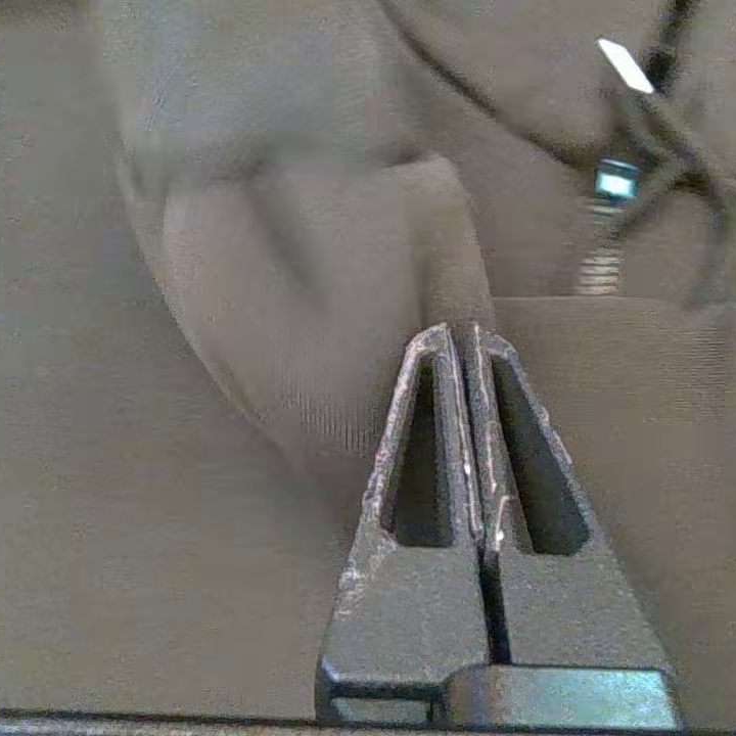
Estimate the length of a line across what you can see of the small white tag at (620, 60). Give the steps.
Physical size: about 2.4 cm
Endpoints: (604, 38), (646, 95)
Apparent size = sqrt((646 - 604)^2 + (95 - 38)^2) = 71 px
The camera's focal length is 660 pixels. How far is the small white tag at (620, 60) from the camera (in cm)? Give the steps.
Depth = focal length * physical size / apparent size = 660 * 2.4 / 71 = 22.3 cm
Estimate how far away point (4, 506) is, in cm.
18.3
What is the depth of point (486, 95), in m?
0.215
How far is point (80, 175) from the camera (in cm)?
21.2
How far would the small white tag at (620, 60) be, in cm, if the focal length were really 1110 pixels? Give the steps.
Depth = focal length * physical size / apparent size = 1110 * 2.4 / 71 = 37.5 cm
